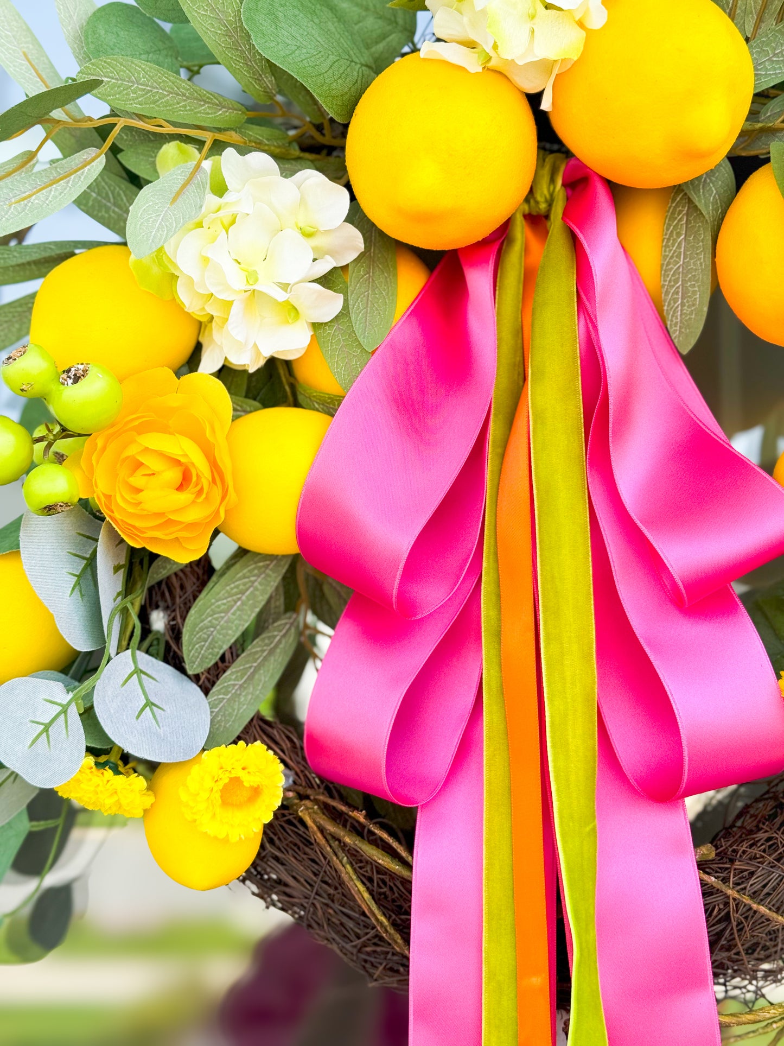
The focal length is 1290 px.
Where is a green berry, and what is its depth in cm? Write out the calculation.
Location: (85, 398)
Edges: (52, 410), (119, 384)
Span in the image = √((119 - 52)² + (410 - 384)²) = 72 px
Actual span ≈ 2.3 cm
Depth = focal length × actual span / span in the image = 1290 × 2.3 / 72 = 41.2 cm
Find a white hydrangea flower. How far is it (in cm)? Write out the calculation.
Location: (262, 261)
Edges: (210, 372), (300, 171)
Span in the image = √((300 - 210)² + (372 - 171)²) = 220 px
Actual span ≈ 7.5 cm
Depth = focal length × actual span / span in the image = 1290 × 7.5 / 220 = 44.0 cm
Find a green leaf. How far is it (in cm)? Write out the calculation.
Location: (159, 93)
Edges: (82, 68), (242, 118)
Span in the image = √((242 - 82)² + (118 - 68)²) = 168 px
Actual span ≈ 5.6 cm
Depth = focal length × actual span / span in the image = 1290 × 5.6 / 168 = 43.0 cm
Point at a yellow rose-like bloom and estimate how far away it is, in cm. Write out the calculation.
Location: (165, 463)
Edges: (159, 551), (171, 372)
Span in the image = √((171 - 159)² + (551 - 372)²) = 179 px
Actual span ≈ 6.0 cm
Depth = focal length × actual span / span in the image = 1290 × 6.0 / 179 = 43.2 cm
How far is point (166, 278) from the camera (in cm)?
44.4
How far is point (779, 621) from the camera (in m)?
0.50
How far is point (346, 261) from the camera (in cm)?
45.3
